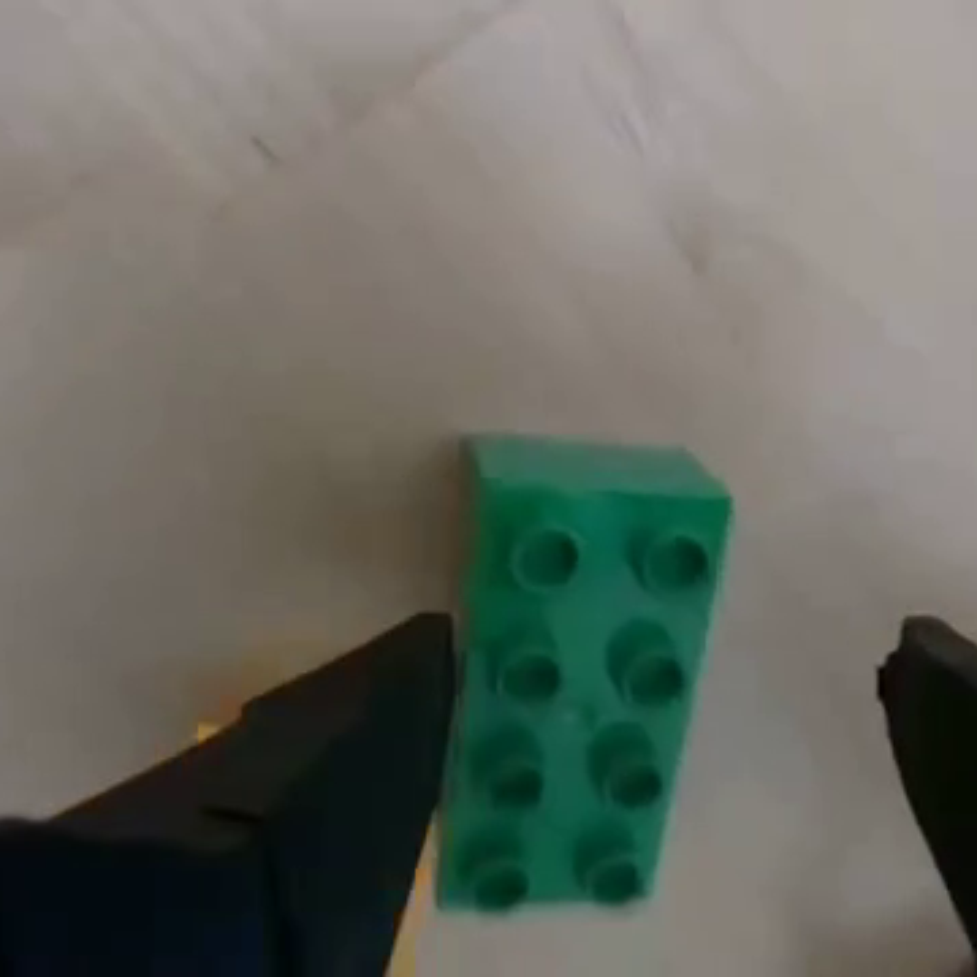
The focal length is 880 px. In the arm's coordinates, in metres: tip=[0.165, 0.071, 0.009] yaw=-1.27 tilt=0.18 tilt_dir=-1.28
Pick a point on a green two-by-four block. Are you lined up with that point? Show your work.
Green two-by-four block: pixel (584, 709)
Spot straight below the gripper: (676, 642)
Offset right in the picture ≈ -0.012 m
Offset up in the picture ≈ -0.007 m
Picture right, in the arm's axes = (cos(yaw), sin(yaw)) = (cos(-1.27), sin(-1.27)) = (0.296, -0.955)
Picture up, in the arm's axes = (-sin(yaw), cos(yaw)) = (0.955, 0.296)
Move = offset right * picture right + offset up * picture up = -0.012 * (0.296, -0.955) + (-0.007) * (0.955, 0.296) = (-0.010, 0.009) m
Target = tip + move = (0.165, 0.071) + (-0.010, 0.009) = (0.155, 0.080) m
Distance to move = sqrt((-0.010)^2 + 0.009^2) = 0.013 m
Lined up (within 0.02 m)? 0.013 < 0.02, so yes
